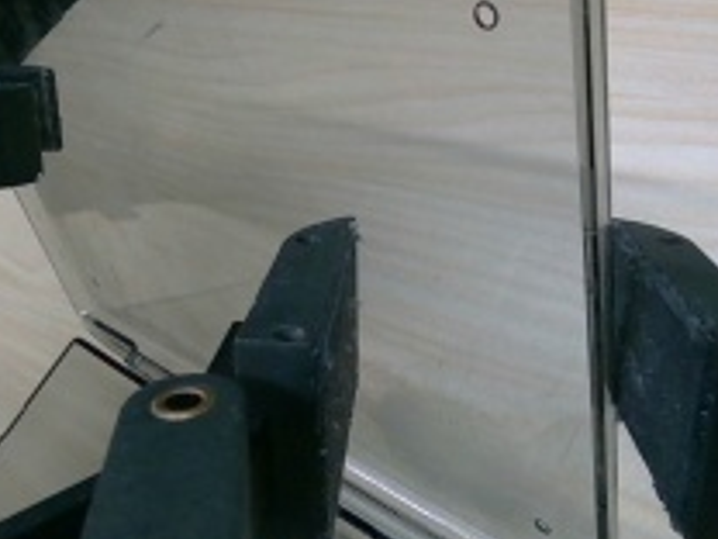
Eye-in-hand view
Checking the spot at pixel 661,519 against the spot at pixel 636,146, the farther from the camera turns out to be the spot at pixel 636,146.
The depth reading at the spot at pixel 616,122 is 24.3 cm.
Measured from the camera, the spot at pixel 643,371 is 8.7 cm away.
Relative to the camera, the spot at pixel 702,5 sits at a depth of 25.0 cm.
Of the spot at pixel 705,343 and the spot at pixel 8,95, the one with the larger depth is the spot at pixel 8,95.
